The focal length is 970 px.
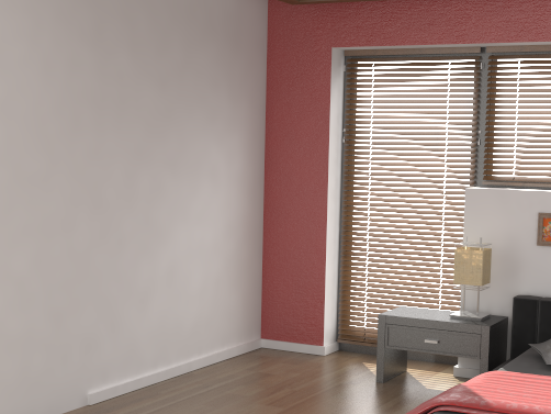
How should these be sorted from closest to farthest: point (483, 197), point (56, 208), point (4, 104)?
1. point (4, 104)
2. point (56, 208)
3. point (483, 197)

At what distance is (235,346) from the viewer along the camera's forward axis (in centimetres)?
664

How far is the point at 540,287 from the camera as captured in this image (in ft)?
19.2

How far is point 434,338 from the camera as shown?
226 inches

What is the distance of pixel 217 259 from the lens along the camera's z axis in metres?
6.39

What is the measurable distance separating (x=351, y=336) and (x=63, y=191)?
8.52 ft

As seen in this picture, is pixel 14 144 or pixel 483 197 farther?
pixel 483 197

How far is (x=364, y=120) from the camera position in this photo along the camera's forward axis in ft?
22.1

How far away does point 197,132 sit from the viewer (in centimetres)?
610

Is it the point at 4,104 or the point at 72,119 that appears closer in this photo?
the point at 4,104

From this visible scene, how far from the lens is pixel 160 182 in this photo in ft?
19.0

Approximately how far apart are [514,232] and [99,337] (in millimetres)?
2564

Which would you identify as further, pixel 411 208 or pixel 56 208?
pixel 411 208

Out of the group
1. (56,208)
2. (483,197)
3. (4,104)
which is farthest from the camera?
(483,197)

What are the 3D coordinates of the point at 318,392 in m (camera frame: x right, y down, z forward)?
(0.25, 1.09, 5.65)

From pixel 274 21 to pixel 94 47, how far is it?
1.89 meters

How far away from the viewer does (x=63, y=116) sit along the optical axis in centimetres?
502

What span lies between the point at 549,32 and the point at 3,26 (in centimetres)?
319

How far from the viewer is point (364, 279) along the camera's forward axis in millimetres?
6730

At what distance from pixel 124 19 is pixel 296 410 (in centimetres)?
234

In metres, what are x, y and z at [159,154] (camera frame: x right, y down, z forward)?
(-0.68, -0.31, 5.76)

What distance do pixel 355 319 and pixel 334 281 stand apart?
30 cm

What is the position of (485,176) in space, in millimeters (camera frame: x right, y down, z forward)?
(1367, -199, 6303)
